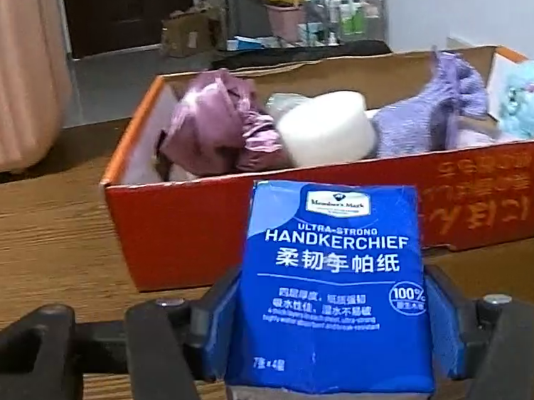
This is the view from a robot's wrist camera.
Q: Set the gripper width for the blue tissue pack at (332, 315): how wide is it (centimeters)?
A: 4.9 cm
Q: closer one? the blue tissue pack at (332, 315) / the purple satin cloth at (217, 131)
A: the blue tissue pack
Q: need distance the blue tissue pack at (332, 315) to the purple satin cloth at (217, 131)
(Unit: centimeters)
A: 21.3 cm
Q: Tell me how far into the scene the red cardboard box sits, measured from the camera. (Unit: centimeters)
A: 30.3 cm
